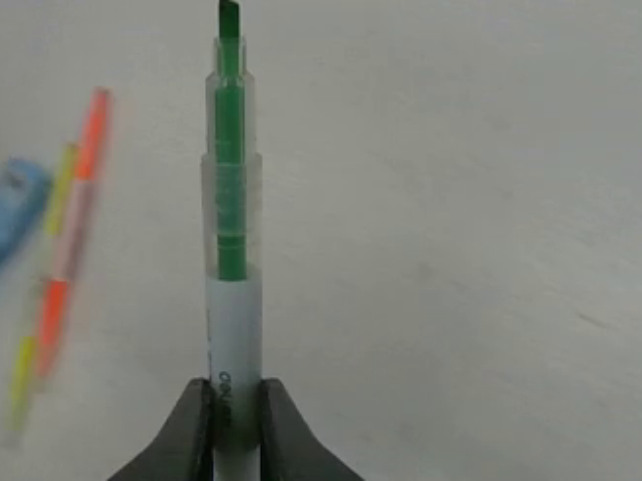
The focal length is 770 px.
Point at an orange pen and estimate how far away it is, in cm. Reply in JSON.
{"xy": [81, 196], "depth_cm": 35.3}
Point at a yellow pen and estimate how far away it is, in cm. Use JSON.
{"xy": [24, 362], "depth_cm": 35.6}
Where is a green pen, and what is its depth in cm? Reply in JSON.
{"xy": [241, 380], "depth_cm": 13.9}
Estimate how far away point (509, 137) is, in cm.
29.3
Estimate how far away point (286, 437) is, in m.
0.112
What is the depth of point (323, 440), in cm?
30.3
